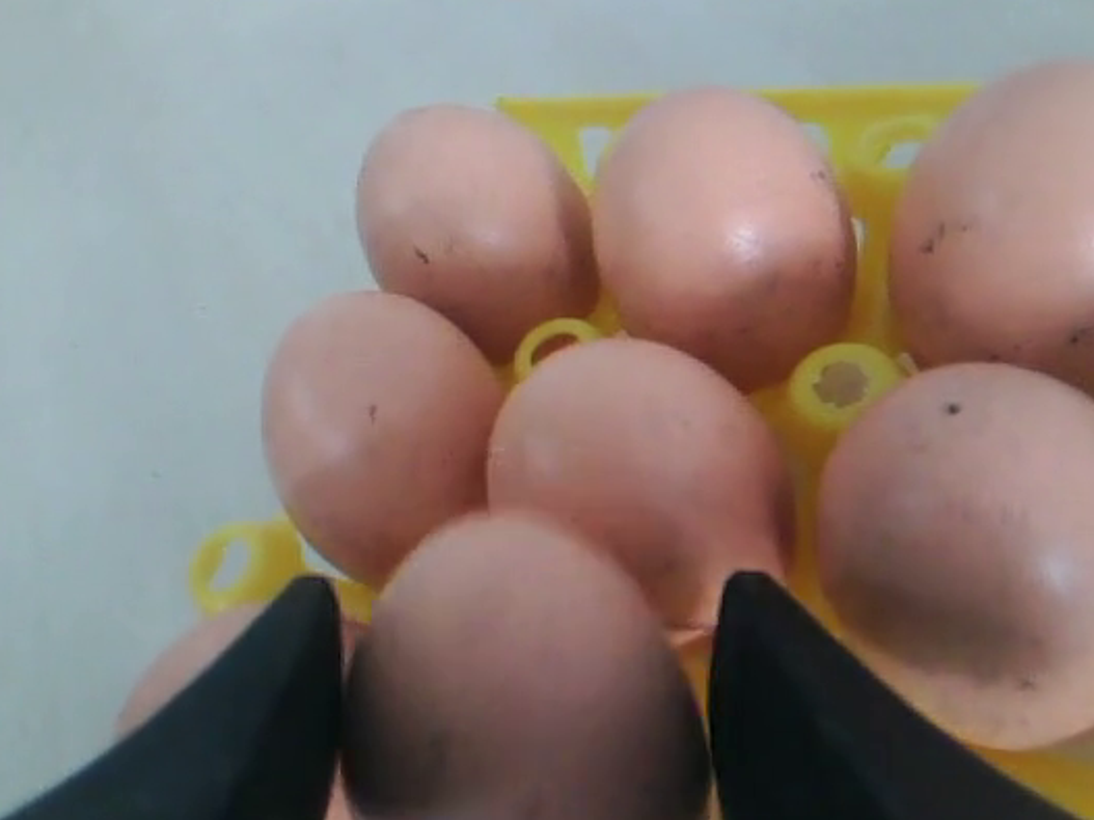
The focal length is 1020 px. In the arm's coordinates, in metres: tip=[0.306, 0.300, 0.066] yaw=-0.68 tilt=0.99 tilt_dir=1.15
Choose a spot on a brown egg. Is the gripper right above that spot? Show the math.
Brown egg: pixel (528, 719)
Where the gripper would land: (529, 647)
Gap right in the picture ≈ 0.005 m
Gap up in the picture ≈ -0.013 m
Picture right, in the arm's axes = (cos(yaw), sin(yaw)) = (cos(-0.68), sin(-0.68)) = (0.778, -0.629)
Picture up, in the arm's axes = (-sin(yaw), cos(yaw)) = (0.629, 0.778)
Move = gap right × picture right + gap up × picture up = 0.005 × (0.778, -0.629) + (-0.013) × (0.629, 0.778) = (-0.004, -0.013) m
Target = tip + move = (0.306, 0.300) + (-0.004, -0.013) = (0.302, 0.287) m
Distance to move = √((-0.004)² + (-0.013)²) = 0.014 m
Lined up (within 0.02 m)? 0.014 < 0.02, so yes
